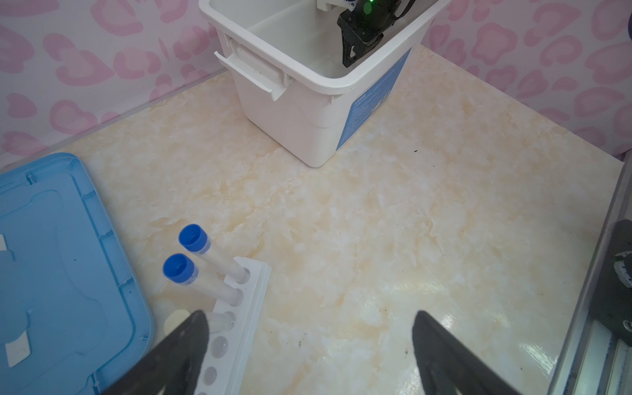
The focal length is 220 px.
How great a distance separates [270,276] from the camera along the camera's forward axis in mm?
299

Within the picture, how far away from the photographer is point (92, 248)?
293 millimetres

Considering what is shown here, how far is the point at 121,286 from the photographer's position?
10.84 inches

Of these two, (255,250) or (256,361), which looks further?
(255,250)

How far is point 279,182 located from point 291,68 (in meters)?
0.18

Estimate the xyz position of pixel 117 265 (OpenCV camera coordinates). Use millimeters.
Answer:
(-249, 84, 289)

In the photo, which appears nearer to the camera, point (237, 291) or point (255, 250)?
point (237, 291)

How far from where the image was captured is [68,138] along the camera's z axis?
39.7 cm

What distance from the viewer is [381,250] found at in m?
0.33

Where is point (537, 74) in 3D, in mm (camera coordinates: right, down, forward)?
(537, -268, 516)

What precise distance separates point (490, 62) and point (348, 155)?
1.618 feet

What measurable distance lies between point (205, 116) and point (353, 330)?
0.42m

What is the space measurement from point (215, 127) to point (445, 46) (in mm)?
651

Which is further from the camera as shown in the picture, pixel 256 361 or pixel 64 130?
pixel 64 130

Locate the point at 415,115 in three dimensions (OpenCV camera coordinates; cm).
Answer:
(22.7, -16.0, 46.5)

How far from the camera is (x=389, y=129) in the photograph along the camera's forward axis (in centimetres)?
44.1

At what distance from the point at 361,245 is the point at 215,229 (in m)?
0.21

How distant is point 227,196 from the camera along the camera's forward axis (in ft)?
1.15

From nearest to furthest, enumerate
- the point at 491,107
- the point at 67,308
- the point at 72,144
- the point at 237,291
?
the point at 237,291
the point at 67,308
the point at 72,144
the point at 491,107

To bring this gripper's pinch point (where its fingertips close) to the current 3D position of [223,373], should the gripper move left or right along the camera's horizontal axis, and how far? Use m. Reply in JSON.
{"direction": "left", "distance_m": 0.078}

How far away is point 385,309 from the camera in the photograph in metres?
0.29

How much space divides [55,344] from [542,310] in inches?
23.90

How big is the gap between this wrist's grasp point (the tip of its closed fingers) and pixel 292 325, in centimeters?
20.6

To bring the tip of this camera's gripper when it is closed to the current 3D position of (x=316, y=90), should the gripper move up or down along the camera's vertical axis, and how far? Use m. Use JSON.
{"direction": "up", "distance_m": 0.152}

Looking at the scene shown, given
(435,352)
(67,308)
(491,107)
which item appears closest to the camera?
(435,352)

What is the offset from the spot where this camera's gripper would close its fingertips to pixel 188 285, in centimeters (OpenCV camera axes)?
(-8.1, 0.6, 5.7)

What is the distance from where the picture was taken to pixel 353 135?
426 millimetres
